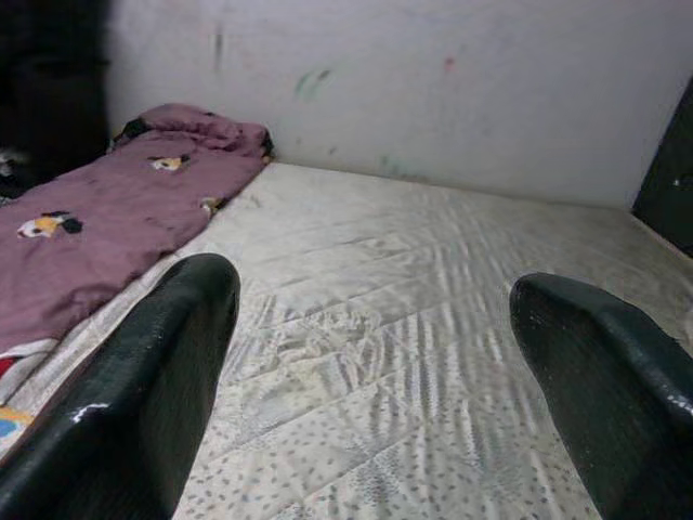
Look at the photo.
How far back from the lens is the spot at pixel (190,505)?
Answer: About 453 millimetres.
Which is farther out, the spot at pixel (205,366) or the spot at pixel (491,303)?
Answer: Probably the spot at pixel (491,303).
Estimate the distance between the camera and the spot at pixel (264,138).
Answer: Approximately 1415 millimetres.
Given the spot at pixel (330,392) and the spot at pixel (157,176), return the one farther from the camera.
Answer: That would be the spot at pixel (157,176).
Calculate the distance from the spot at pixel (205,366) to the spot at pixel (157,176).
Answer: Just about 1228 millimetres.
